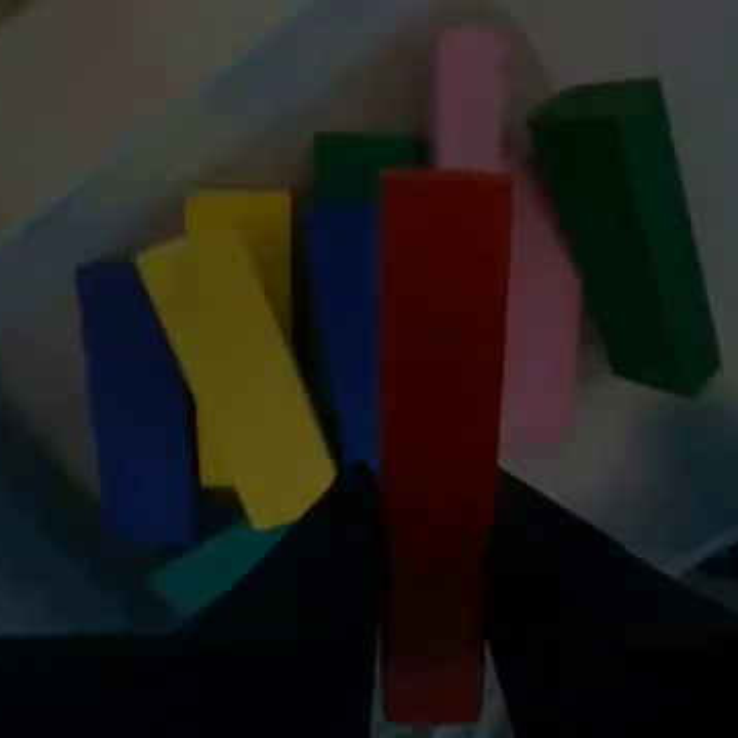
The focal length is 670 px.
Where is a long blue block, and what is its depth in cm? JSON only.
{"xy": [142, 408], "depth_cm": 16.0}
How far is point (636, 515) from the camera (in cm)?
21.3
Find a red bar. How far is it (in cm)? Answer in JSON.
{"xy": [447, 208], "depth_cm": 7.1}
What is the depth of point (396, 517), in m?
0.082
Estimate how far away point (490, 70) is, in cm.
14.5
